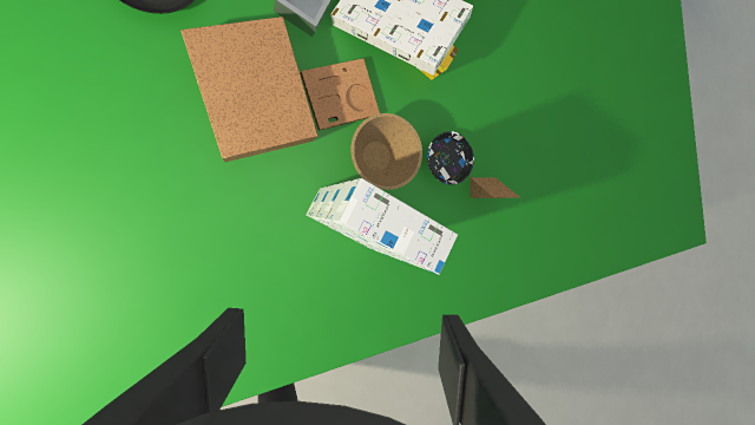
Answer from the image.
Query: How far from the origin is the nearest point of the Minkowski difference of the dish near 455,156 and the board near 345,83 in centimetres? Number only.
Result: 10.0
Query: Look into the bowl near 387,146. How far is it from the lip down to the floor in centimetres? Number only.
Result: 5.3
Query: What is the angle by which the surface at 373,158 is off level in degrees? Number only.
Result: 0
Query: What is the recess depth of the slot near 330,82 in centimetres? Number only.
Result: 0.6
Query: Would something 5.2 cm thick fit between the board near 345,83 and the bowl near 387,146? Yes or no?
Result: no
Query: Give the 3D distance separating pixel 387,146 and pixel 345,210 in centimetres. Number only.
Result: 28.5
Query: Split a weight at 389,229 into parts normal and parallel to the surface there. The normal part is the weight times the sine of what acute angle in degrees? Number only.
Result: 90
